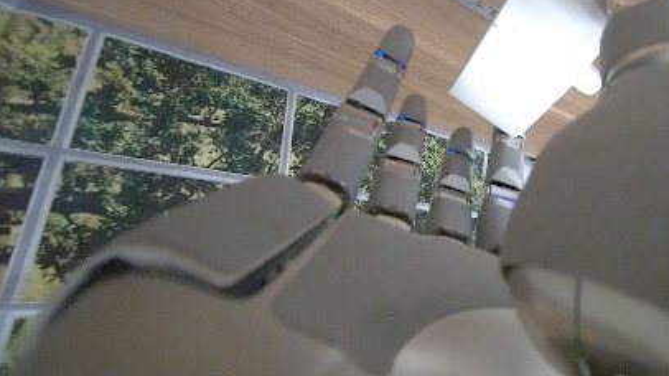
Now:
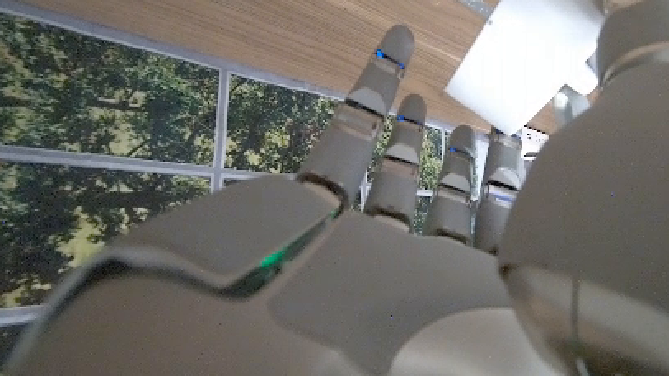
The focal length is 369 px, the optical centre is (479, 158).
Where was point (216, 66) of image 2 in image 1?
[286, 88]
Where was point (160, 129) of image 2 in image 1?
[236, 144]
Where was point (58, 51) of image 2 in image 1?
[159, 74]
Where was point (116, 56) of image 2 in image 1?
[203, 78]
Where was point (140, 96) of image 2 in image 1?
[221, 114]
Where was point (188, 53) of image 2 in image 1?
[263, 76]
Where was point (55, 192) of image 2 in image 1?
[148, 197]
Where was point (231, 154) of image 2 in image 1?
[293, 168]
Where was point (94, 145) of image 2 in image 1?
[182, 157]
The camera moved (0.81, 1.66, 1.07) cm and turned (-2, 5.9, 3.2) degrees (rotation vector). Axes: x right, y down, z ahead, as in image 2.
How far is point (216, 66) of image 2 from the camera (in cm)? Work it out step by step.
Same point in image 1: (286, 88)
Lens distortion: small, but non-square pixels can throw off triangulation
Depth by eye ≈ 47.1 cm
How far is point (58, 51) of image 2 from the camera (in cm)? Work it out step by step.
Same point in image 1: (159, 74)
Lens distortion: small, but non-square pixels can throw off triangulation
Depth by eye ≈ 36.7 cm
